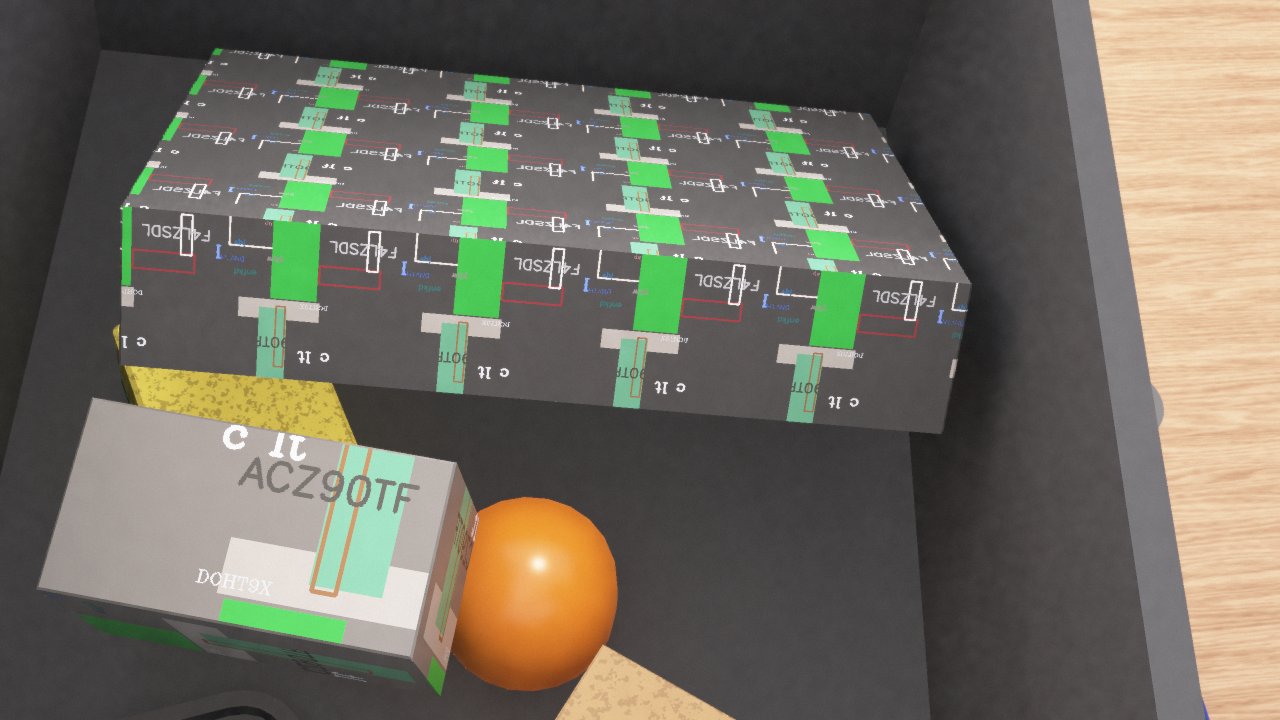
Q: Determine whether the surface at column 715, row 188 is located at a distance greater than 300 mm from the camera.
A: Yes
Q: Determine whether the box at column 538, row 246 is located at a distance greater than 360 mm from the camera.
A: Yes
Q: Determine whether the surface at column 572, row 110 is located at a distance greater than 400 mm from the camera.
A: Yes
